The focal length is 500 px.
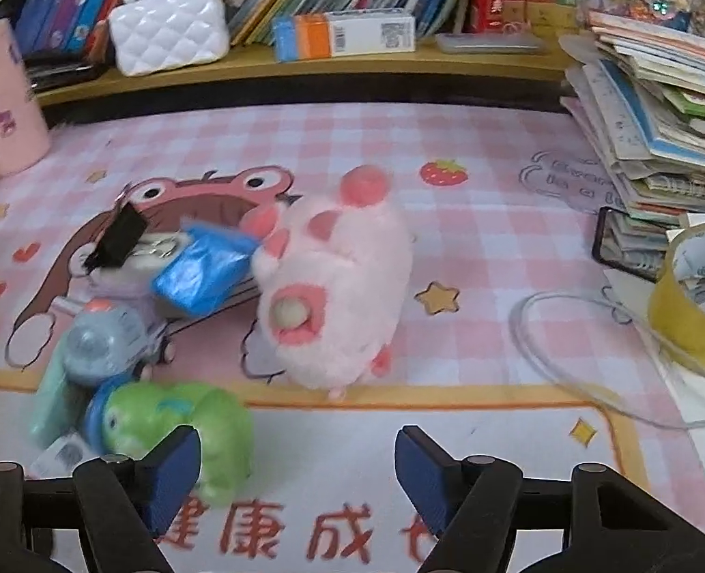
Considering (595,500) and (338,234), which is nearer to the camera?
(595,500)

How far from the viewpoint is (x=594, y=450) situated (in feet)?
0.704

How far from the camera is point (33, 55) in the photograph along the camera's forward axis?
521 mm

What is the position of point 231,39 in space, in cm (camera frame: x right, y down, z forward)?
(-13.0, -28.2, 51.9)

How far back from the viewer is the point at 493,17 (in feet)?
1.641

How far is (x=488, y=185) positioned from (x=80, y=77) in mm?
484

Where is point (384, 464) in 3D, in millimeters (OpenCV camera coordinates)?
(15, 78, 216)

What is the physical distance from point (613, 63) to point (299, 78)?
326mm

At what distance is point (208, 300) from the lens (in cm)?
24.8

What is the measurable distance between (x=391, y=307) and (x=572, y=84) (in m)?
0.364

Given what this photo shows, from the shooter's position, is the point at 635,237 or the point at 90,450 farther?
the point at 635,237

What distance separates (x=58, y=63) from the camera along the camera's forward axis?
0.519 m

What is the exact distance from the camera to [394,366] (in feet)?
0.840

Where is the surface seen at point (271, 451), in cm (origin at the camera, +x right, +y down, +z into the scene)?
(-3.6, 7.5, 22.2)

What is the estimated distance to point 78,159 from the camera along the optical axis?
17.71 inches

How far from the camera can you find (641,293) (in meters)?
0.289

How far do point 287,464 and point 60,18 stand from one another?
2.015ft

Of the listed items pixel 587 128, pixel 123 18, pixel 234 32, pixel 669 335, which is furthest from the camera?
pixel 234 32

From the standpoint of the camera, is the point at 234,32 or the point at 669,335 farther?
the point at 234,32

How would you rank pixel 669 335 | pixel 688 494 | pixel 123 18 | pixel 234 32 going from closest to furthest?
pixel 688 494
pixel 669 335
pixel 123 18
pixel 234 32

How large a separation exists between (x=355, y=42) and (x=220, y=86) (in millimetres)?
159

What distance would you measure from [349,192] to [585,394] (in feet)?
0.510

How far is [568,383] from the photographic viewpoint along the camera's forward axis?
0.800 ft
